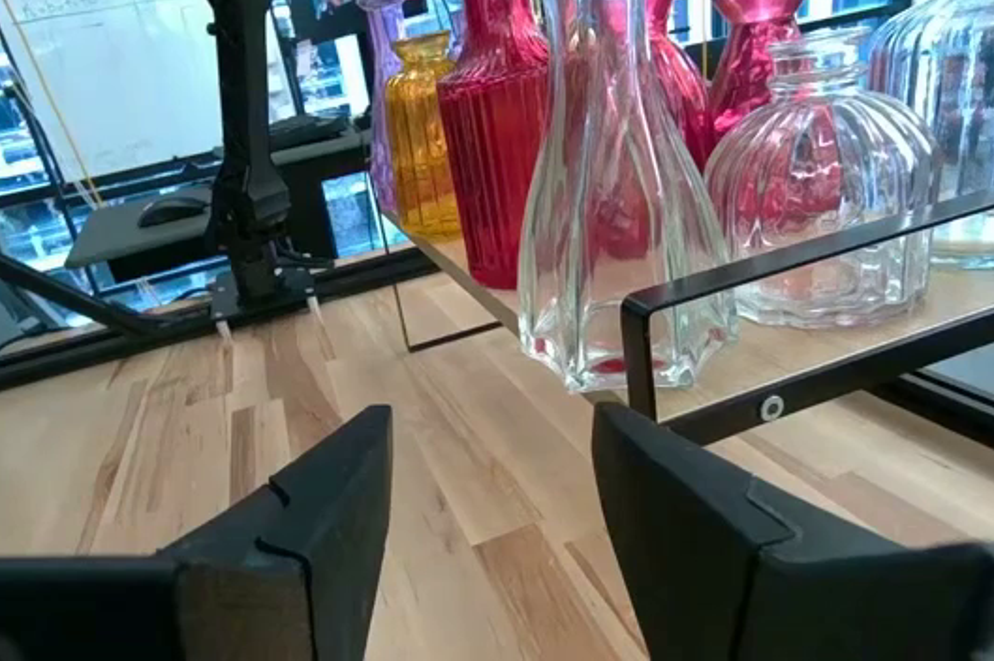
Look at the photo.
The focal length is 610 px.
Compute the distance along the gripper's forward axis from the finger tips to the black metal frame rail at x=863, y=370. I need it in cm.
5.7 cm.
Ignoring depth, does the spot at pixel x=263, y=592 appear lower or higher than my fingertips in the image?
Lower.
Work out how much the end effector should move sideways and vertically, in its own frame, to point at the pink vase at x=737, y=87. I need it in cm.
Right 11.7 cm, up 6.0 cm.
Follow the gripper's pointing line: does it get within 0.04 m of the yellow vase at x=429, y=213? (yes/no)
yes
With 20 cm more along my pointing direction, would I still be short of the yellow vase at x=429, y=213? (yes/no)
yes
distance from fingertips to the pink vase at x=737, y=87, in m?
Approximately 0.224 m.
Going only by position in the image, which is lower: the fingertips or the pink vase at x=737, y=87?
The fingertips.
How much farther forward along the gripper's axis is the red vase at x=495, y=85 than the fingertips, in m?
0.156 m.
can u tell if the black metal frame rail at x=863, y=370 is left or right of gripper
Right!
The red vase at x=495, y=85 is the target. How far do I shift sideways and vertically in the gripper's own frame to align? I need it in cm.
Right 1.1 cm, up 6.0 cm.
